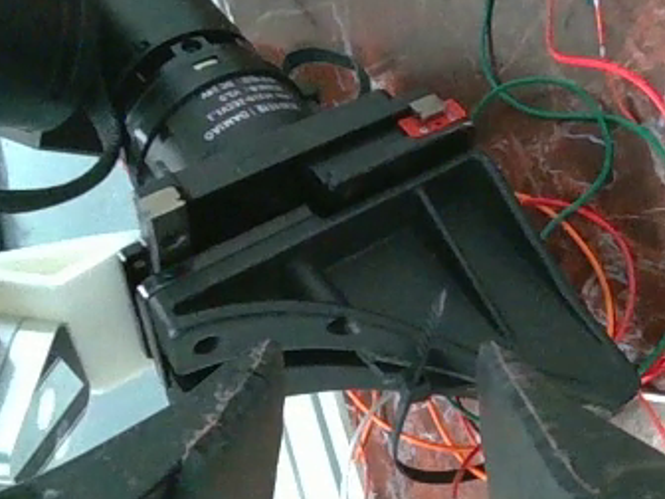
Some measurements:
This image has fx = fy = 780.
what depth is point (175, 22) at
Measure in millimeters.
235
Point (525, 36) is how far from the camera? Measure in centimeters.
26.5
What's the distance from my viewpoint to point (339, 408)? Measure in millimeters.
332
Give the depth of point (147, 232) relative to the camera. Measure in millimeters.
182
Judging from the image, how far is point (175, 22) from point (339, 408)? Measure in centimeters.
17.4
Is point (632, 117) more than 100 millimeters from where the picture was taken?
Yes.
